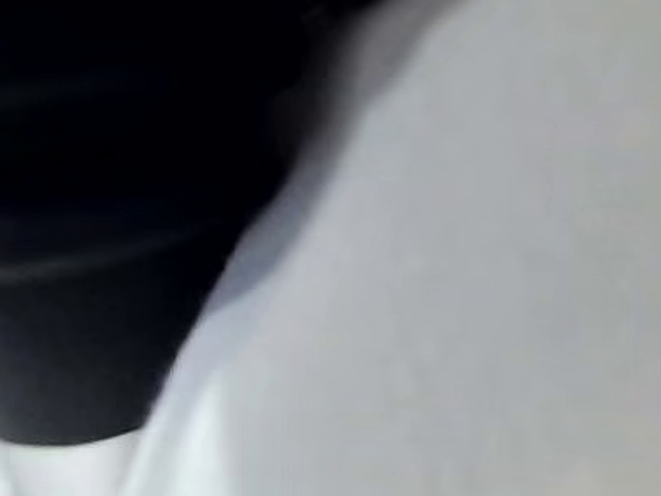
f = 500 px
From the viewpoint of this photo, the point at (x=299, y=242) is 5 cm away.
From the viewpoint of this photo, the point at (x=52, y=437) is 7 cm away.
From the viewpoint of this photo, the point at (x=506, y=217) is 5 cm away.
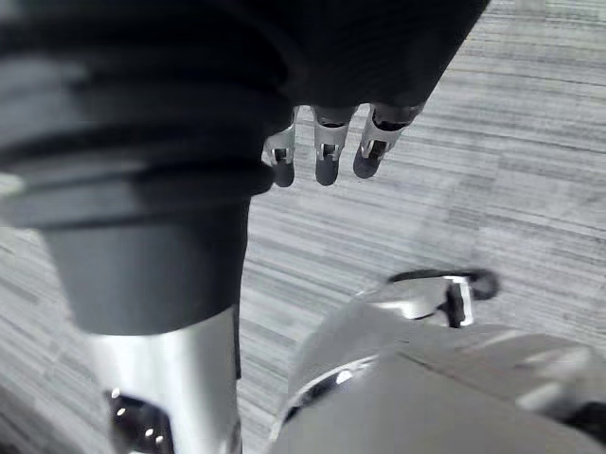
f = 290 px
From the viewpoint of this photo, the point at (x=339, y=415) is 13 cm away.
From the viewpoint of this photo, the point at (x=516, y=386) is 14 cm away.
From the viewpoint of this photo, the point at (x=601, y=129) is 49 cm away.
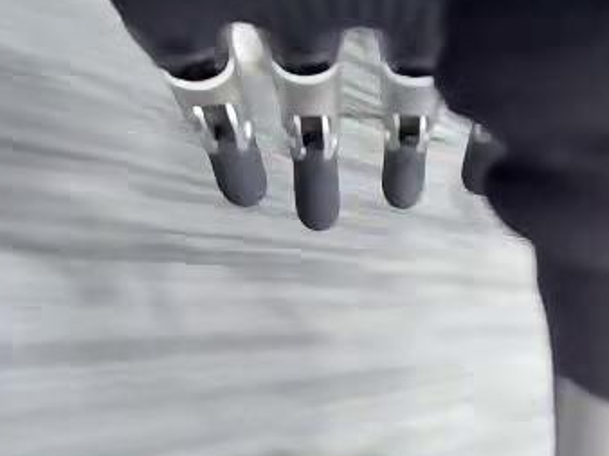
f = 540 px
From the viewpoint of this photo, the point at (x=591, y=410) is 9 cm away.
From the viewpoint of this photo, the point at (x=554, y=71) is 5 cm away.
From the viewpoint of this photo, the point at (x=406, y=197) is 18 cm away.
